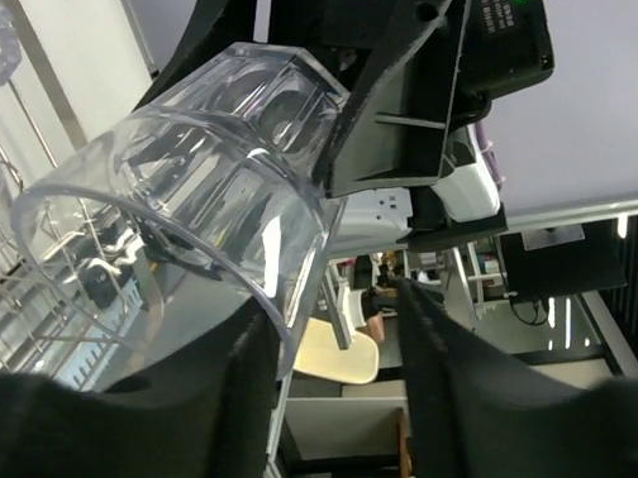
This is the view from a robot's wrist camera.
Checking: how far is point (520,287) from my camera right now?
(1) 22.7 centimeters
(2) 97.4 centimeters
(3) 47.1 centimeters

(2)

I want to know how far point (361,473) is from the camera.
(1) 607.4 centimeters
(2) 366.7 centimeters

(2)

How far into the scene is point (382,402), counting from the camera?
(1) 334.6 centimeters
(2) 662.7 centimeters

(1)

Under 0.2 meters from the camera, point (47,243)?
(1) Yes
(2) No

(1)

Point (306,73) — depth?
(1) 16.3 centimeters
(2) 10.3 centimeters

(1)

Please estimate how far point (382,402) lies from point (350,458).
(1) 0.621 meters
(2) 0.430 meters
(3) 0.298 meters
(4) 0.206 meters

(1)

